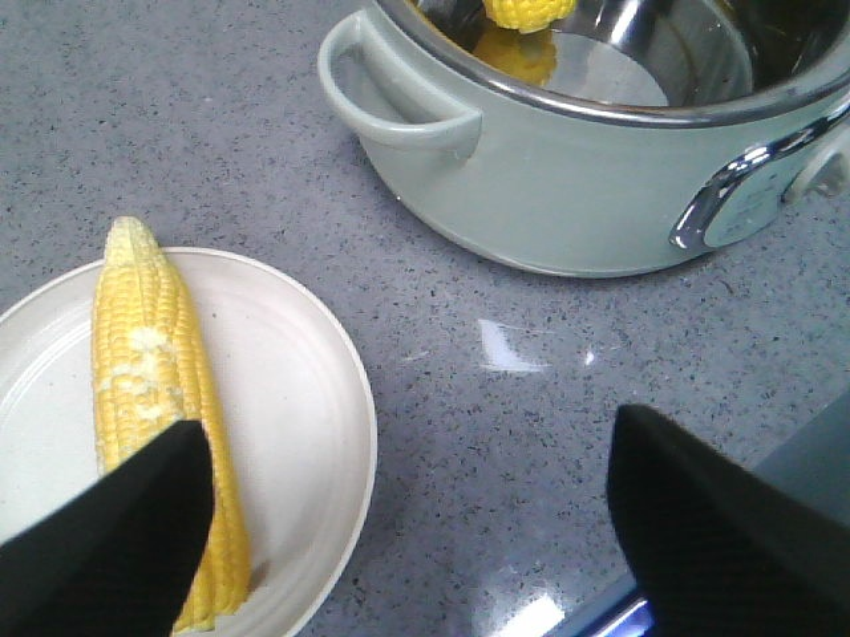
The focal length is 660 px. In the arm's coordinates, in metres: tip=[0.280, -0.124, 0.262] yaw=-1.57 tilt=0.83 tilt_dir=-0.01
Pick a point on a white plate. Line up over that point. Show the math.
White plate: pixel (299, 400)
Spot straight below the gripper: (393, 543)
Gap right in the picture ≈ -0.046 m
Gap up in the picture ≈ 0.063 m
Picture right, in the arm's axes = (cos(yaw), sin(yaw)) = (cos(-1.57), sin(-1.57)) = (0.001, -1.000)
Picture up, in the arm's axes = (-sin(yaw), cos(yaw)) = (1.000, 0.001)
Move = gap right * picture right + gap up * picture up = -0.046 * (0.001, -1.000) + 0.063 * (1.000, 0.001) = (0.063, 0.046) m
Target = tip + move = (0.280, -0.124) + (0.063, 0.046) = (0.343, -0.078) m
Distance to move = sqrt(0.063^2 + 0.046^2) = 0.078 m
Already lined up (within 0.02 m)? 0.078 >= 0.02, so no
